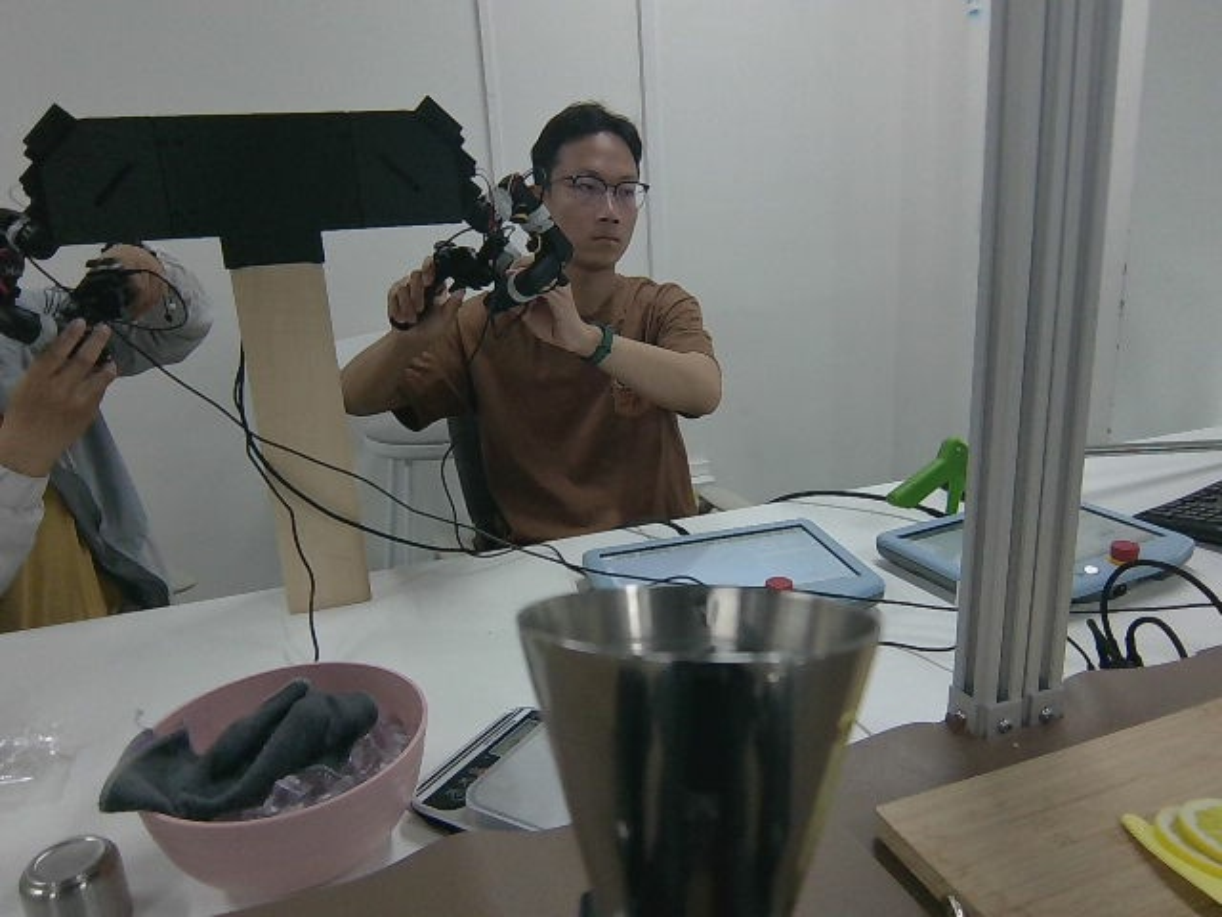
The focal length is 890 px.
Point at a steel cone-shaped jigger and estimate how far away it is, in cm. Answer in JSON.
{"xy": [697, 705], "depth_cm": 18.7}
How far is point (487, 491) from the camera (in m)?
1.588
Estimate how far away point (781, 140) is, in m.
2.539
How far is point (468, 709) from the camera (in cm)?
80.8
